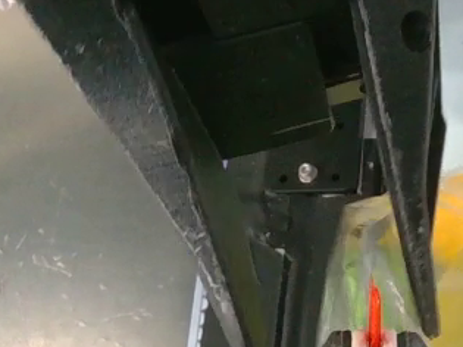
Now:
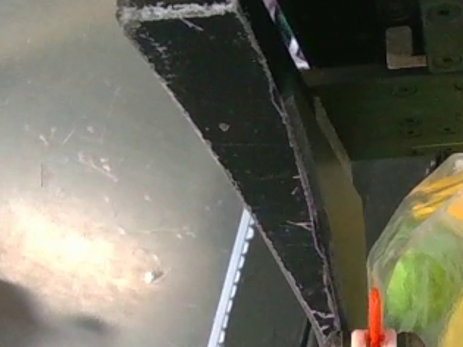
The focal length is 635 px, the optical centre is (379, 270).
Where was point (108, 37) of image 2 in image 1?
[48, 143]
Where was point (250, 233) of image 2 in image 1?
[205, 303]
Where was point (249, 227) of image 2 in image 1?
[203, 298]
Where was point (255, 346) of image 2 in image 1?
out of view
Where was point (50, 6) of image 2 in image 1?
out of view
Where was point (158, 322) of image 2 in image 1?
out of view
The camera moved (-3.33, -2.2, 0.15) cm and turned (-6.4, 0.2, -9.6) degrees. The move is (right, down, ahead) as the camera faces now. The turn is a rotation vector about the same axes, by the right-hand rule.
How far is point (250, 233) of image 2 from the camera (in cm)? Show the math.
In image 1: (205, 303)
Lens distortion: small
With the camera's turn undone = (205, 303) rotated by (6.4, -0.2, 9.6) degrees = (205, 203)
Shift in x = 205 - 250 = -45 px
Pixels from centre = 205 - 379 = -174 px
Depth = (focal length · move right - pixels from centre · move ahead) / shift = (635 · (-3.33) - (-174) · 0.15) / (-45) = (-2114.55 - (-26.1)) / (-45) = -2088.45 / (-45) = 46.4 cm
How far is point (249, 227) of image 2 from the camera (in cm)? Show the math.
In image 1: (203, 298)
Lens distortion: small
With the camera's turn undone = (203, 298) rotated by (6.4, -0.2, 9.6) degrees = (204, 197)
Shift in x = 204 - 249 = -45 px
Pixels from centre = 204 - 379 = -175 px
Depth = (focal length · move right - pixels from centre · move ahead) / shift = (635 · (-3.33) - (-175) · 0.15) / (-45) = (-2114.55 - (-26.25)) / (-45) = -2088.3 / (-45) = 46.4 cm
